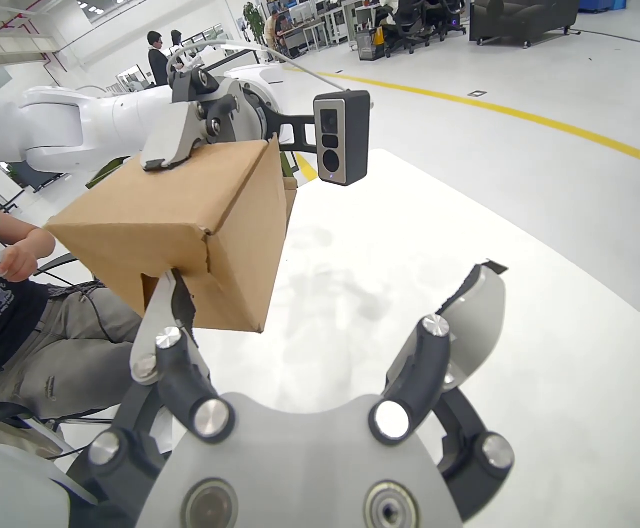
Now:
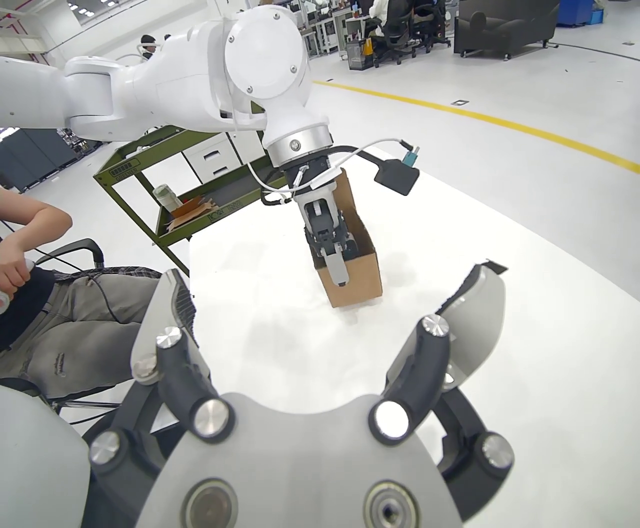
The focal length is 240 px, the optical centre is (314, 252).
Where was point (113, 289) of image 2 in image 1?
[106, 306]
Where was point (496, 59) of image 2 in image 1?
[514, 46]
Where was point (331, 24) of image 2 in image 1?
[341, 14]
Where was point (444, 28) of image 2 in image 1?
[459, 15]
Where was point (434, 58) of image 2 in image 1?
[448, 46]
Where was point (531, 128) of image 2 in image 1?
[555, 121]
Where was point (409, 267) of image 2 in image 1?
[421, 304]
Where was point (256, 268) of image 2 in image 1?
hidden
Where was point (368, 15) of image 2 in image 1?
[378, 3]
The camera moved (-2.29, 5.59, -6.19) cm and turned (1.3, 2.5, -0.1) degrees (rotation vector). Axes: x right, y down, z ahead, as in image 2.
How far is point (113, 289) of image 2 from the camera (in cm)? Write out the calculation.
In image 1: (106, 306)
Lens distortion: too large to triangulate
Depth ~ 68.2 cm
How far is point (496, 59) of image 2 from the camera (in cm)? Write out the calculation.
In image 1: (514, 46)
Lens distortion: too large to triangulate
Depth ~ 226.0 cm
